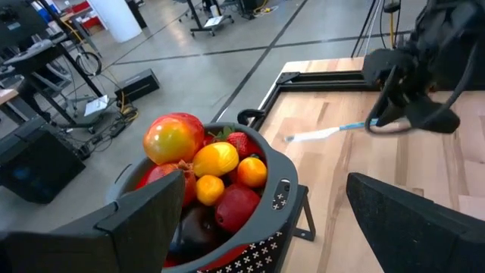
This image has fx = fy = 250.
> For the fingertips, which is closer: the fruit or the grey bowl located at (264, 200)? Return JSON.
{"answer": "grey bowl"}
